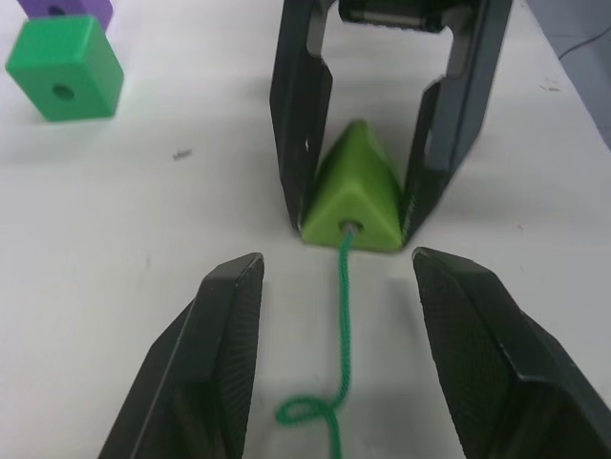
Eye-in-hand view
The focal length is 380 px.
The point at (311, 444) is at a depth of 91 millimetres.
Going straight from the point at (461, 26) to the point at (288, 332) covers 97 millimetres.
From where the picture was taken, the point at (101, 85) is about 150 millimetres away.
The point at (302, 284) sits 113 millimetres from the camera.
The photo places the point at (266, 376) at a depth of 100 millimetres.
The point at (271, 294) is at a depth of 112 millimetres.
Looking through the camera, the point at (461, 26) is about 103 millimetres away.
